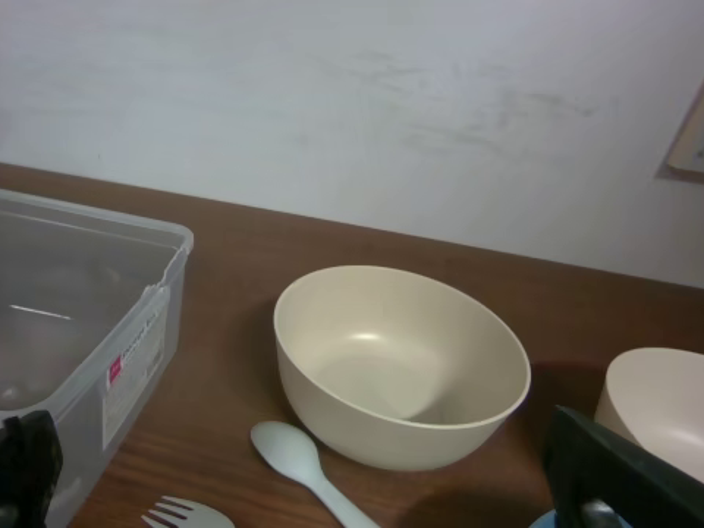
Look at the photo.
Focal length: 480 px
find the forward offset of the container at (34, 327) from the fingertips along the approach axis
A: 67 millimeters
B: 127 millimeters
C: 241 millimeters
C

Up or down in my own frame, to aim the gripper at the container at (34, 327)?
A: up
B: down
B

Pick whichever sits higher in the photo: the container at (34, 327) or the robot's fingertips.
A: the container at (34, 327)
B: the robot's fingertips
A

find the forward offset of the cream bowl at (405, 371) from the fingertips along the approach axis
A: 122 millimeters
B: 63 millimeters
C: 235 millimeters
C

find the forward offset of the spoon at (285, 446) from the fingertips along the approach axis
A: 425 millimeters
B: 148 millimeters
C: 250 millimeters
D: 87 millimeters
B

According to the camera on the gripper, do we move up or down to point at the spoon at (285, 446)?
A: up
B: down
B

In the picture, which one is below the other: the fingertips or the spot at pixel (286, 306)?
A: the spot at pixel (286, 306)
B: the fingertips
B

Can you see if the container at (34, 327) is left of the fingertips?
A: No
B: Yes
B

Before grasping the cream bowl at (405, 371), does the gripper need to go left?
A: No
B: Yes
A

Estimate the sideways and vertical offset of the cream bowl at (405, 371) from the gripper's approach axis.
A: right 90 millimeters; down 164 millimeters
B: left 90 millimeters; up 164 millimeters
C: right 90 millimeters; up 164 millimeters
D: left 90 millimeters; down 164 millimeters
A

